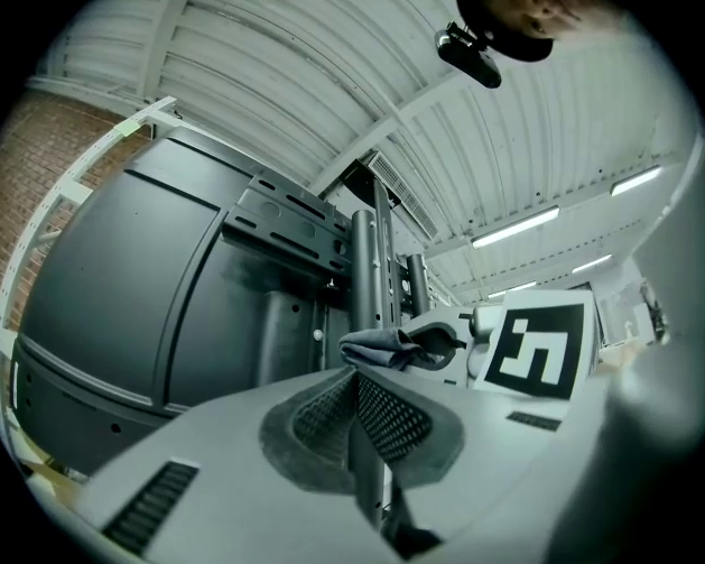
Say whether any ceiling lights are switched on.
Yes, several are on.

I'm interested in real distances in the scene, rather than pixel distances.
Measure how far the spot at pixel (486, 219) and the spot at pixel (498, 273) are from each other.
Roughly 74.0 inches.

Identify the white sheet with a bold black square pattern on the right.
It is a printed fiducial marker, the kind used for visual tracking.

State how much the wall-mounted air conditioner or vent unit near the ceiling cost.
Can't tell from the photo.

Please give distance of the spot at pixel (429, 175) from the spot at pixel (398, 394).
Roughly 77.4 inches.

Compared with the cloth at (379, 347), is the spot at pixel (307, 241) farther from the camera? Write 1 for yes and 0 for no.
1

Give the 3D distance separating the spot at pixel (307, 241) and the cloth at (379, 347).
Roughly 7.5 inches.

